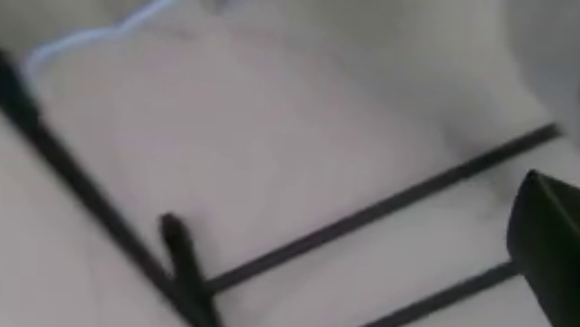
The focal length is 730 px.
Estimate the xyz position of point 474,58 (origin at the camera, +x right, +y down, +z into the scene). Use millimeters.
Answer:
(251, -144, 1075)

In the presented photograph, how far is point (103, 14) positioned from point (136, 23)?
0.198 feet

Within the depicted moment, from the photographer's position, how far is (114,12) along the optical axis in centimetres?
126.0

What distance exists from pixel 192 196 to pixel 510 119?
17.22 inches

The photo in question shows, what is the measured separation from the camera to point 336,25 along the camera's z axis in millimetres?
1168

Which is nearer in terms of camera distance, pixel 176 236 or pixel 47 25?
pixel 176 236

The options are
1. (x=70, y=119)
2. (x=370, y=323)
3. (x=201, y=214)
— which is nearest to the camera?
(x=370, y=323)

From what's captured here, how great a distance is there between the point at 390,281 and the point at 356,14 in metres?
0.467

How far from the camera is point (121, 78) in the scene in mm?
1204

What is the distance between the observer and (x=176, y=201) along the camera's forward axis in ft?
3.405

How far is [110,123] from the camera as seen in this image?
1154 millimetres

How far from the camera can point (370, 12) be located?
1168 millimetres

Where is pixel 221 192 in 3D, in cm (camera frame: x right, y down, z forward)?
(-10.0, 4.2, 103.0)

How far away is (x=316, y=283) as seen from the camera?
35.97 inches

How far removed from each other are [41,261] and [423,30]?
2.173ft

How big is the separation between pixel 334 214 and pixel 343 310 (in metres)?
0.140

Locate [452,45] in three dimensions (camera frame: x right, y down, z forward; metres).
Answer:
(0.226, -0.167, 1.099)

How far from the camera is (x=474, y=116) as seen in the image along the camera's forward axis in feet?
3.344

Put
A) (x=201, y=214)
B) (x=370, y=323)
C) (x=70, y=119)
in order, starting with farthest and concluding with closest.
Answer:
(x=70, y=119) > (x=201, y=214) > (x=370, y=323)

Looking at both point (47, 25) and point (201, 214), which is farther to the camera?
point (47, 25)

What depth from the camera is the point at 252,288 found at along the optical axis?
92.6 cm

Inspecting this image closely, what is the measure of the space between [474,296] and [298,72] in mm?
441

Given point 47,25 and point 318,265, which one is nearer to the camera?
point 318,265
